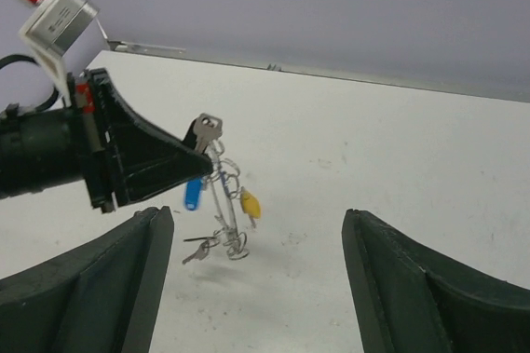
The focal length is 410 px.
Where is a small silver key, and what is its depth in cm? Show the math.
Position in the image: (207, 128)
Endpoints: (207, 115), (207, 146)
Size in the image = 146 - 115 = 31 px
Actual size ≈ 2.7 cm
Depth = focal length * actual size / size in the image = 410 * 2.7 / 31 = 35.7 cm
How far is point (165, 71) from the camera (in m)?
0.870
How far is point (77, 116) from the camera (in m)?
0.269
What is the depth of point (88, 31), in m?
0.920
